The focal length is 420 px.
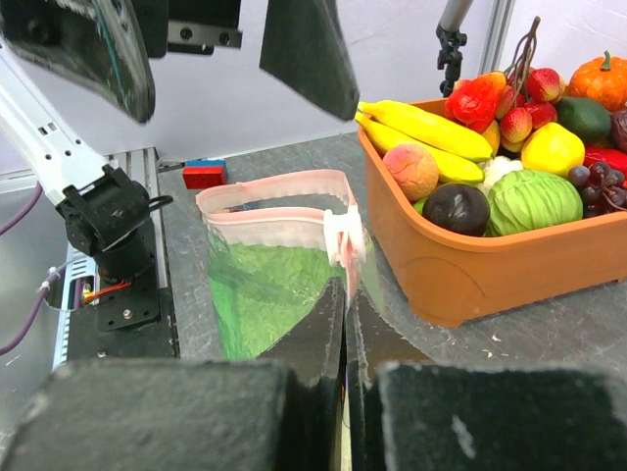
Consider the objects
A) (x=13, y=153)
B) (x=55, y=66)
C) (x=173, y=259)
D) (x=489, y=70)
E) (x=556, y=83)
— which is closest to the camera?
(x=55, y=66)

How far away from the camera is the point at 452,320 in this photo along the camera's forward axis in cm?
48.4

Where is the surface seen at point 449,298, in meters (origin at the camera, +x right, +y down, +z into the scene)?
(0.149, 0.069, 0.452)

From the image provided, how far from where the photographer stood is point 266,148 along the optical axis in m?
0.886

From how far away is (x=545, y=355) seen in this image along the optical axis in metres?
0.464

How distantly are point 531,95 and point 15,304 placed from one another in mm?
689

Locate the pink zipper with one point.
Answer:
(274, 182)

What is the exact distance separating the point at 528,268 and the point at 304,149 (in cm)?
49.4

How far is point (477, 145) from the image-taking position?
1.490 feet

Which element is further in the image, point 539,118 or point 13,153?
point 13,153

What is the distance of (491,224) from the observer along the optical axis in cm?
41.2

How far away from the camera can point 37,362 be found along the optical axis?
49.9cm

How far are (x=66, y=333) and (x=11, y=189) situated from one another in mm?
354

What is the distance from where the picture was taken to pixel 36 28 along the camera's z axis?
0.159 metres

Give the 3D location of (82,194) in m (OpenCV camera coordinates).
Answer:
(-0.244, -0.043, 0.472)

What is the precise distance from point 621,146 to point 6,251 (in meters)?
0.843

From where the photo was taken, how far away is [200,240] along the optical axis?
2.082 ft

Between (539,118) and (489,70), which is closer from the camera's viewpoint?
(539,118)
